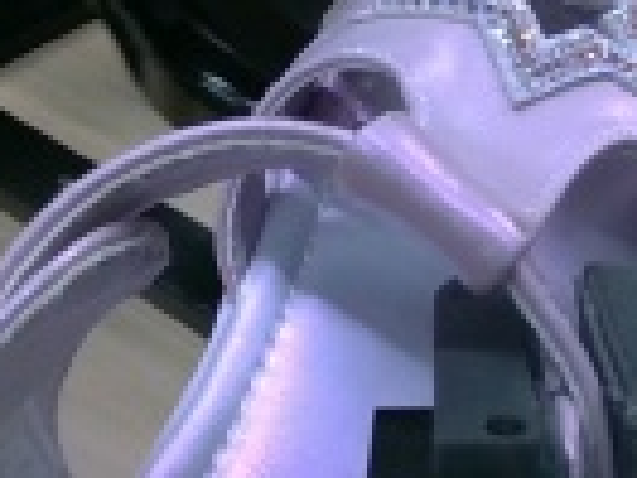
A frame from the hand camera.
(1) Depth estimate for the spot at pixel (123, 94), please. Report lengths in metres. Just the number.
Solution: 0.413
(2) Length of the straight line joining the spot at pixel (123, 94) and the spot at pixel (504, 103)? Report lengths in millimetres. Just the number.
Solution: 321
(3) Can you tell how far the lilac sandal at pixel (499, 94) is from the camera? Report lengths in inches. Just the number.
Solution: 4.3
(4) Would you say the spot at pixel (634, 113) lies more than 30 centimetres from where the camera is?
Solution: nope
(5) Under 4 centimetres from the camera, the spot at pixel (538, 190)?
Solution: nope
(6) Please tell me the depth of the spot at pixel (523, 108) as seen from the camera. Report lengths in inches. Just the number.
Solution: 4.3
